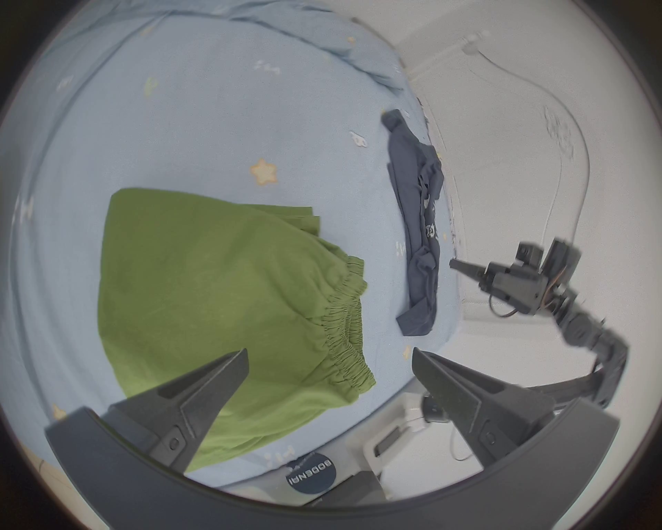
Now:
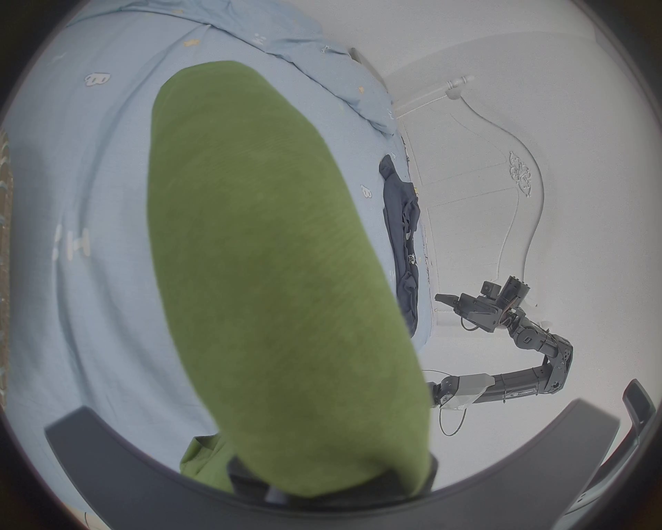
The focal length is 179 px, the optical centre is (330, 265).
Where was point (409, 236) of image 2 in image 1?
[427, 204]
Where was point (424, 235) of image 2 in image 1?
[450, 208]
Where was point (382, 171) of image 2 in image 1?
[386, 121]
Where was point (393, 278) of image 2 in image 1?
[403, 252]
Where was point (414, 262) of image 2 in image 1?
[433, 235]
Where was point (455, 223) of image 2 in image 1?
[488, 192]
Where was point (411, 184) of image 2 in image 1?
[431, 147]
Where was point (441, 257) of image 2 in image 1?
[472, 235]
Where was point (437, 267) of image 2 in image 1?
[467, 247]
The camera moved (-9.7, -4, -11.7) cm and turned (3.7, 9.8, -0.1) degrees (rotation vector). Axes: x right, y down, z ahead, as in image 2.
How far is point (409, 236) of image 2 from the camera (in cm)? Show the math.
In image 1: (427, 204)
Lens distortion: too large to triangulate
Depth: about 63.1 cm
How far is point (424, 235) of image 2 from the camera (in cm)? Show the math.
In image 1: (450, 208)
Lens distortion: too large to triangulate
Depth: about 85.9 cm
